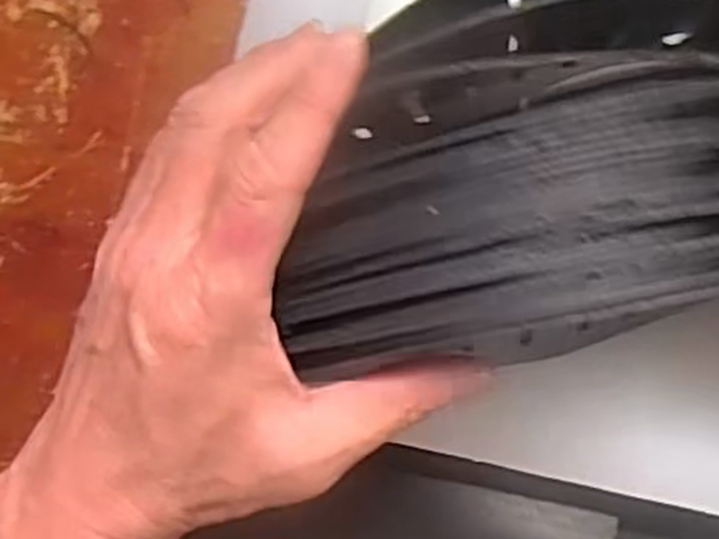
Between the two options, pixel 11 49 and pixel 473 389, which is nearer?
pixel 473 389

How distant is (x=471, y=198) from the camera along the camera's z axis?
0.239 meters

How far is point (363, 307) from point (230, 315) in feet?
0.118

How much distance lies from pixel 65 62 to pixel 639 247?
0.932ft

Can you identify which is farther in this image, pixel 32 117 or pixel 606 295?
pixel 32 117

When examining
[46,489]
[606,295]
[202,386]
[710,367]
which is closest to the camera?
[606,295]

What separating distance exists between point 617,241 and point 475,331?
4.7 cm

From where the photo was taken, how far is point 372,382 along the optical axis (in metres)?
0.274

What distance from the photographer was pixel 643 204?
0.755 feet

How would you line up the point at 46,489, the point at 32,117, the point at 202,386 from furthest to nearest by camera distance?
the point at 32,117 > the point at 46,489 > the point at 202,386

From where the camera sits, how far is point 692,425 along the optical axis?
1.075 ft

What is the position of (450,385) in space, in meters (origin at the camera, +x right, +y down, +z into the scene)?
(0.028, 0.035, 0.273)

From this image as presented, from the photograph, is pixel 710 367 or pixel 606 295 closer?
pixel 606 295

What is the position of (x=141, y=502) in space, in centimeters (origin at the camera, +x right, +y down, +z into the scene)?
(-6.0, 6.5, 27.2)

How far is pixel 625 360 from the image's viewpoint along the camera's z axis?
32.4 centimetres

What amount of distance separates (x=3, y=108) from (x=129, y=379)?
0.202 m

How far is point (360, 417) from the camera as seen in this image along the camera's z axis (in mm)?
272

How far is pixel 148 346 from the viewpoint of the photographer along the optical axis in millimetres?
258

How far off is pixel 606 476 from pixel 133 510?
0.546 ft

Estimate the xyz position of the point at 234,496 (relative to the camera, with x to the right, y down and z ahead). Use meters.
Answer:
(-0.035, 0.065, 0.275)

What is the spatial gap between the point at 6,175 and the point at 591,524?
290mm

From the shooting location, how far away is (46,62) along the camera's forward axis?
1.342 ft

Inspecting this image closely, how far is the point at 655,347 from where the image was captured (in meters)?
0.321
